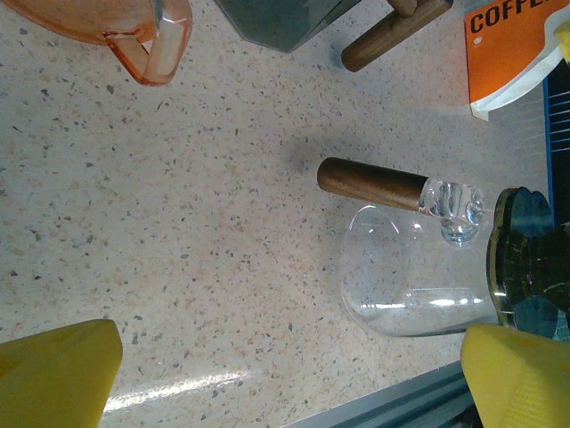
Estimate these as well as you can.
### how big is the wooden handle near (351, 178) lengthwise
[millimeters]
60 mm

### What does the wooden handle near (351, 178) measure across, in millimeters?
20 mm

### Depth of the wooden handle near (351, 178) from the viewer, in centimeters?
20.1 cm

